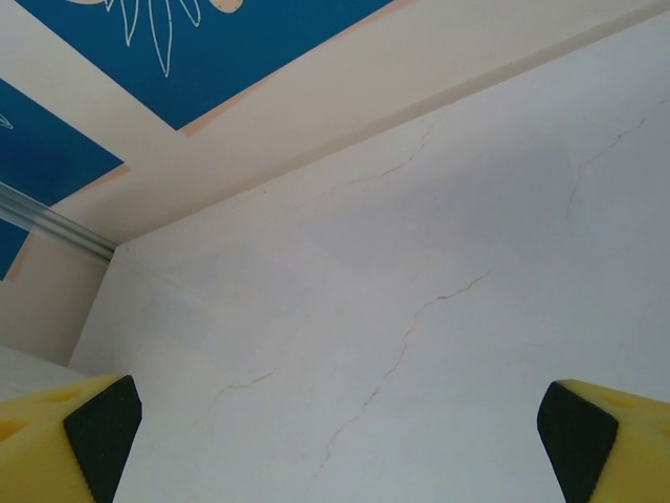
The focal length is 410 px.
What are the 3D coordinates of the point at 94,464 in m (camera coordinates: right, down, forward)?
(-0.046, 0.042, 0.079)

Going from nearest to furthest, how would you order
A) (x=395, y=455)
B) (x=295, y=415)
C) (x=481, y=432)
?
1. (x=481, y=432)
2. (x=395, y=455)
3. (x=295, y=415)

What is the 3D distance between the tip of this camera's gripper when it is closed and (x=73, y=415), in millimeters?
52

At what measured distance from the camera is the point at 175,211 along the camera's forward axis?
0.698 m

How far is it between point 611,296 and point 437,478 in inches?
6.73

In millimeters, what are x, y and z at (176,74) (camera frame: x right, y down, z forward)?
(-177, -199, 462)

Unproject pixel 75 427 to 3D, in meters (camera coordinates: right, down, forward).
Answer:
(-0.046, 0.032, 0.073)

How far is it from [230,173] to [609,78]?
1.514ft

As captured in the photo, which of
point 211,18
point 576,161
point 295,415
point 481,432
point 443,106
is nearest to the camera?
point 481,432

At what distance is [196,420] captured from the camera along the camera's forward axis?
0.444 metres

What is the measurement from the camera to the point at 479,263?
339 millimetres

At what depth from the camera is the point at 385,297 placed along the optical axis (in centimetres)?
37.8

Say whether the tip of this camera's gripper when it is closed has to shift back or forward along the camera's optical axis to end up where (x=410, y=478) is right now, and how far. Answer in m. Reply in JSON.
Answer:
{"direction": "forward", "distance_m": 0.197}

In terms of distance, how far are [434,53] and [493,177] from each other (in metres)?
0.143

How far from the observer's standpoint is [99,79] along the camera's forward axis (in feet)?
1.564

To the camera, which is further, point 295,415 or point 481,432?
point 295,415

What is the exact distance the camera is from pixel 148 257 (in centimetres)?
69.9

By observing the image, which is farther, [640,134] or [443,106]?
[443,106]

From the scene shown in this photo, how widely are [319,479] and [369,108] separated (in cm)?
38.2

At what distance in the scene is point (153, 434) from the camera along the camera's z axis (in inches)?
18.73

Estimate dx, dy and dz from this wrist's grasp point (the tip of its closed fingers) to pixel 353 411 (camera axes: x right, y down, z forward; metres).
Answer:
(0.016, 0.100, 0.249)

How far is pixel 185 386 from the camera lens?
1.580ft

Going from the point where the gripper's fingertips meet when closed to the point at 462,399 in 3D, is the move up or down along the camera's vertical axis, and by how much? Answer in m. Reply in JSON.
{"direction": "down", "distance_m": 0.074}

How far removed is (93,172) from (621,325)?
2.261 ft

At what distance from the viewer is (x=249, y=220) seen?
56.9cm

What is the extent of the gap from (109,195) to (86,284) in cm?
21.8
